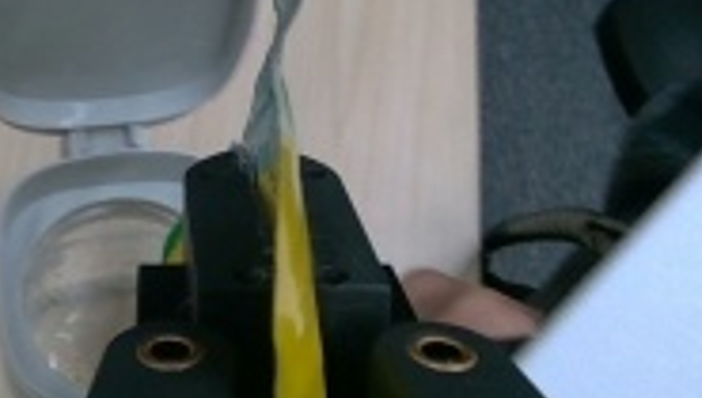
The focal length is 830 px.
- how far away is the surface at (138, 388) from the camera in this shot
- 6.7 cm
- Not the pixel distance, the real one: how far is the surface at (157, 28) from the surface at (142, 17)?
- 0.7 cm
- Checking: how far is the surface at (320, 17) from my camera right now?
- 40.8 cm
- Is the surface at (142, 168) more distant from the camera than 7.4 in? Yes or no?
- yes
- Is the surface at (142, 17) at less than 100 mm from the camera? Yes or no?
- no
